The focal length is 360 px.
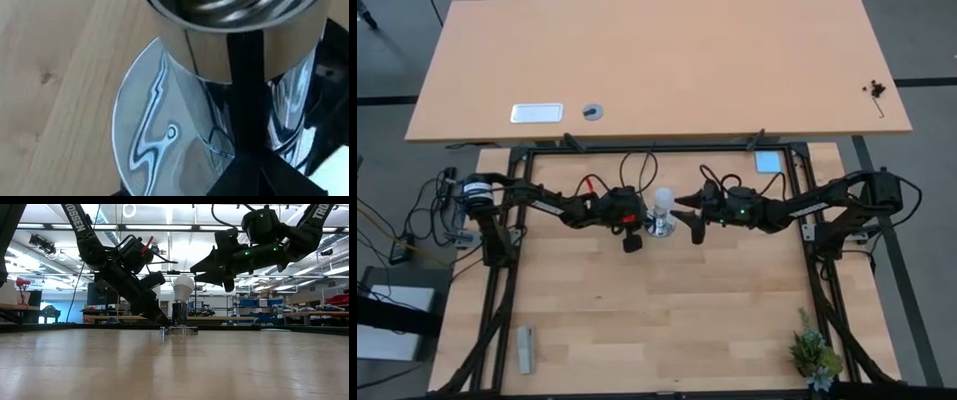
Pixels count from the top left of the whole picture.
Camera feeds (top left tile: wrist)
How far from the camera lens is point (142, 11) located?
0.18 m

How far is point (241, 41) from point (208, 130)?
45mm

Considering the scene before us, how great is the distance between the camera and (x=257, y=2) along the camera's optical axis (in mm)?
71

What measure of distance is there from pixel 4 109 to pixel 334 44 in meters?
0.14

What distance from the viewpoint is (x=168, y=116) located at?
0.14 meters

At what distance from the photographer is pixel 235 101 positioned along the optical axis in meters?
0.09

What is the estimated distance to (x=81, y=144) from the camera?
0.492ft

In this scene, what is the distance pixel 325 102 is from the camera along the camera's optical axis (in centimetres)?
12.5

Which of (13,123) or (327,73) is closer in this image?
(327,73)

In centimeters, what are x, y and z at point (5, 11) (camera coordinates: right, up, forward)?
(-8.6, 4.4, 20.0)

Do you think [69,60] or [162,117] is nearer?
[162,117]

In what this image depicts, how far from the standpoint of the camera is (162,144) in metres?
0.13

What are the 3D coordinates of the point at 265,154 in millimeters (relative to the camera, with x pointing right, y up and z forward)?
(25, -15, 97)

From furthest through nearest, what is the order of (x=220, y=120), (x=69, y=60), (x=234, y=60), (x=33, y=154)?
(x=69, y=60)
(x=33, y=154)
(x=220, y=120)
(x=234, y=60)

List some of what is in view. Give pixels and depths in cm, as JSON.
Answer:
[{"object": "round silver socket", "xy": [250, 66], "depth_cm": 8.1}]

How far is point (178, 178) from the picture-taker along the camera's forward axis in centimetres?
12.6

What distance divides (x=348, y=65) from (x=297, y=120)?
0.04 metres

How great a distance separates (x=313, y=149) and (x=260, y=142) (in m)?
0.03
